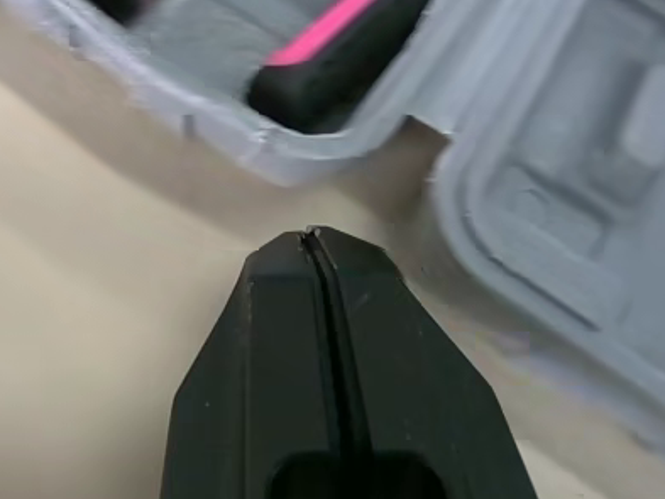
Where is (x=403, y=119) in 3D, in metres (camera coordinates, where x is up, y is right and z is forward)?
(0.021, 0.011, 0.106)

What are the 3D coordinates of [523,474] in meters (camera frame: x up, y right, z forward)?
(-0.020, 0.016, 0.062)

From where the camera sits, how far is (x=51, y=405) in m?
0.09

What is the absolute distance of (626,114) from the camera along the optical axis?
119 millimetres

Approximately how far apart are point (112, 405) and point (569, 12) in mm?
97

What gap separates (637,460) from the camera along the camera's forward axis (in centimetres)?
11.0

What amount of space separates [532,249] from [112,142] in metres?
0.07

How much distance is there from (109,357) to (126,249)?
0.02m

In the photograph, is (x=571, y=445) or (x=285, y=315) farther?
(x=571, y=445)

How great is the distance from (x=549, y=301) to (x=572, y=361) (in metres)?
0.01

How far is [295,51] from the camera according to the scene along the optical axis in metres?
0.10

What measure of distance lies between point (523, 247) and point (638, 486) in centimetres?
4.4

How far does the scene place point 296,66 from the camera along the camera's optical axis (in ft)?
0.33

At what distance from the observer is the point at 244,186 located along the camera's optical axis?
0.361 feet

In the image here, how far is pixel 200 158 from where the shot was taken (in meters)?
0.11

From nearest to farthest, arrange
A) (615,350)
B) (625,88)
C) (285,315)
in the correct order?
1. (285,315)
2. (615,350)
3. (625,88)

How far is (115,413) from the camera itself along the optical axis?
9.5cm

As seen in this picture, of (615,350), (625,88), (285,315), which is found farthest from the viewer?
(625,88)

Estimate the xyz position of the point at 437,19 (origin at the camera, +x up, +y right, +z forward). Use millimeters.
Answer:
(39, 17, 112)

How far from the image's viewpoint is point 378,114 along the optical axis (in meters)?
0.10

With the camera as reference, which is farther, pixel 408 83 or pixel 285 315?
pixel 408 83
